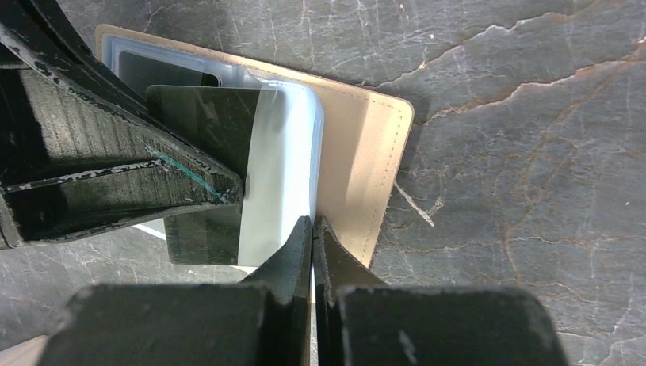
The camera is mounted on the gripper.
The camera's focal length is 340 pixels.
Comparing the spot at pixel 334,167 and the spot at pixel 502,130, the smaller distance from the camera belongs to the spot at pixel 502,130.
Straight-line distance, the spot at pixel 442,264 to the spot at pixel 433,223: 1.9cm.
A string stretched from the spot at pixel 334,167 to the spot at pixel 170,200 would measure 6.9cm.
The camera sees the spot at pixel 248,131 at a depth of 14.4cm.
